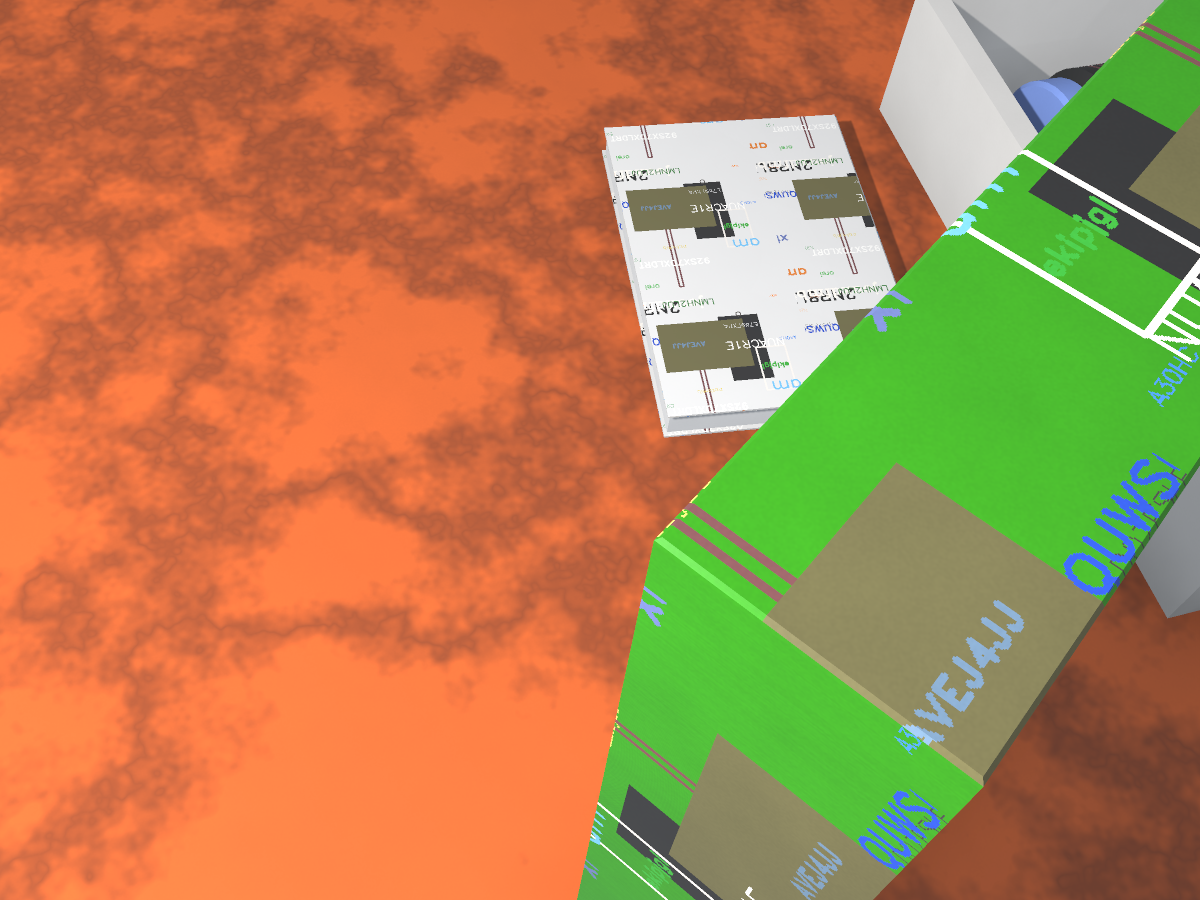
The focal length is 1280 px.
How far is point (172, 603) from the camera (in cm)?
48.8
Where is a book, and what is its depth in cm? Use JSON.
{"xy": [741, 260], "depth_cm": 58.2}
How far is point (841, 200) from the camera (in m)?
0.607
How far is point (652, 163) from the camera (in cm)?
61.2
